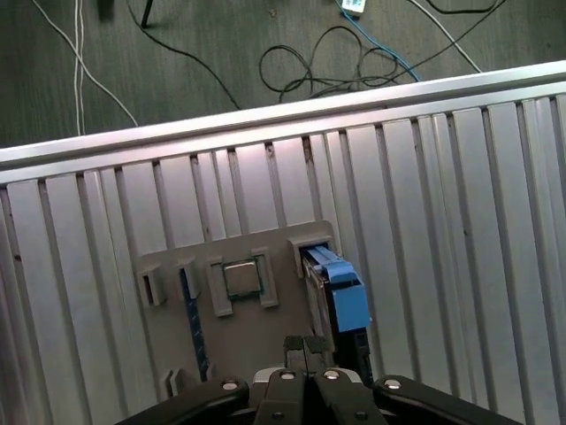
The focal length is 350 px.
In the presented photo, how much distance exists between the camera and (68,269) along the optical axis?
14.38 inches

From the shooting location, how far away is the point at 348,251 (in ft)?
1.242

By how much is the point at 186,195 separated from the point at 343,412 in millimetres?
310

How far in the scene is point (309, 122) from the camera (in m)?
0.373

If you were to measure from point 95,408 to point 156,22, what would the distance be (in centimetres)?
119.9

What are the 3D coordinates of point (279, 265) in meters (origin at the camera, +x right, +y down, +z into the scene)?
(-0.001, 0.051, 0.366)

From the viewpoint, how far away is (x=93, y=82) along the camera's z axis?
3.854 ft

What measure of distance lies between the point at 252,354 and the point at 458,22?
1.378 metres

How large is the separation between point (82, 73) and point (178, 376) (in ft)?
3.881

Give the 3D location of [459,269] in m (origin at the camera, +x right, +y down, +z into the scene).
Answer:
(0.197, 0.059, 0.386)

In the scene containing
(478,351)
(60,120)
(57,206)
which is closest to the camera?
(57,206)

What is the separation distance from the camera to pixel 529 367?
39.1 centimetres

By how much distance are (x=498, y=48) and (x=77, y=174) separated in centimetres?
144.8

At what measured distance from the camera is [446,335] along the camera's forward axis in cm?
38.6

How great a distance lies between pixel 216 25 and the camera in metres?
1.183

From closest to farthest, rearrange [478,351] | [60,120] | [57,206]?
1. [57,206]
2. [478,351]
3. [60,120]

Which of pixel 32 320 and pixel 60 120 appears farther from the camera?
pixel 60 120

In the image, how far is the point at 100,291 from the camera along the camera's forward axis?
367 millimetres

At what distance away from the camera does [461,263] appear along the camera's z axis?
386 millimetres

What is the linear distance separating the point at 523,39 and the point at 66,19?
160.0 cm

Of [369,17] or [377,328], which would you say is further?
[369,17]

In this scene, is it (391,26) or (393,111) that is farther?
(391,26)

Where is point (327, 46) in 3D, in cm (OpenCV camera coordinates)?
(16.1, -58.6, 120.4)
